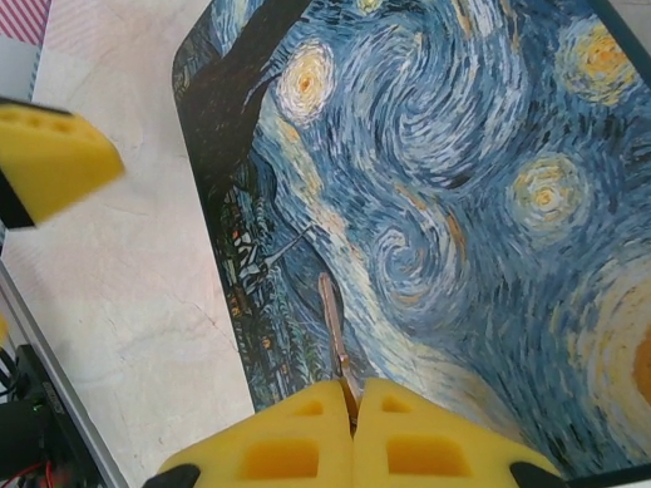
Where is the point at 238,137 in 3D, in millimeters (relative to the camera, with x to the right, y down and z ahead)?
(-28, -34, 158)

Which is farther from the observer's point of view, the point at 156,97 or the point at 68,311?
the point at 68,311

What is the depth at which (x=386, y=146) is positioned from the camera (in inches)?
4.60

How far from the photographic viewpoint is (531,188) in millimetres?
92

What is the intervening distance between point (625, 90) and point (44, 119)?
22.9 centimetres

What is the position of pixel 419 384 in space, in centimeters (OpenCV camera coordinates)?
(2.1, 3.1, 10.8)

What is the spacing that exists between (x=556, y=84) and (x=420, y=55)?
3.3 cm

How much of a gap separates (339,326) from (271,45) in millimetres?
87

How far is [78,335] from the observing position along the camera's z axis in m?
0.43

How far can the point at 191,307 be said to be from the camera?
0.31 meters

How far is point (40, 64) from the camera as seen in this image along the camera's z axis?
0.54m

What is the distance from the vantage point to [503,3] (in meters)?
0.10

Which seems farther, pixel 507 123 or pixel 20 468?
pixel 20 468

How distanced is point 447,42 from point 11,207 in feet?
0.72

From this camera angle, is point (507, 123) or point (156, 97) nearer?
point (507, 123)

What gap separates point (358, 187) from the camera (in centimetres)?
12.3

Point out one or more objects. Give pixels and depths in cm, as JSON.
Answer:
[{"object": "key", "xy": [333, 329], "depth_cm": 12.4}]

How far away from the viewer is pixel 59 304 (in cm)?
46.2
